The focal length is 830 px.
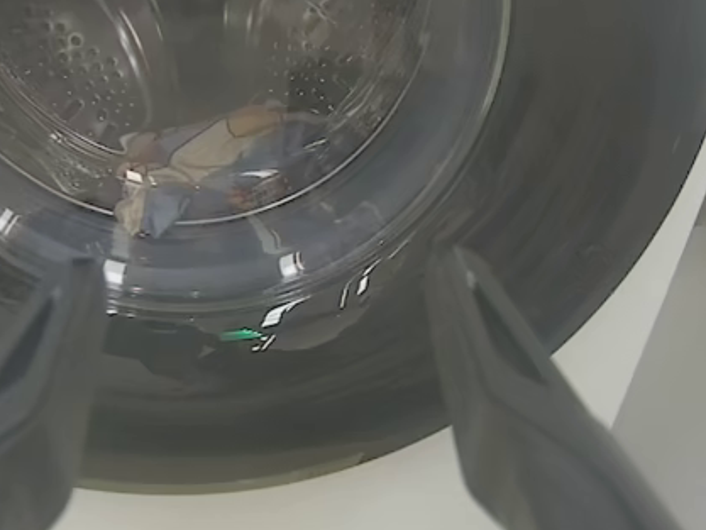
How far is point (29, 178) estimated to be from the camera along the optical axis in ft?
1.335

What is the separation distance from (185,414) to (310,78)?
183 millimetres

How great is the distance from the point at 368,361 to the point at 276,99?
0.144m

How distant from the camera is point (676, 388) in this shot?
1037mm

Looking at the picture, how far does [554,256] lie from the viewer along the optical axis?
0.416 m

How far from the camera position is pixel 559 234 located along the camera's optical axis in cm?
41.3

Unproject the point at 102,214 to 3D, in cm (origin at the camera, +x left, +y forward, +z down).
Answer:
(13.0, 42.5, -2.5)

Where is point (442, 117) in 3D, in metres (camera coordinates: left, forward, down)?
(-0.045, 0.408, -0.072)

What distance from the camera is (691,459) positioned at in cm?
92.7

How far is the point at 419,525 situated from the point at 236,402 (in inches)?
7.74

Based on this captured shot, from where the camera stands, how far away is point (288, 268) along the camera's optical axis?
0.440 metres

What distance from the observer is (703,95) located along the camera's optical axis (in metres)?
0.376

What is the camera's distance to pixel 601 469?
73mm

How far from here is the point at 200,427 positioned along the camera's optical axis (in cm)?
43.4

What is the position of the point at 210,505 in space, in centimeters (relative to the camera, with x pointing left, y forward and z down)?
(8.7, 52.0, 14.9)
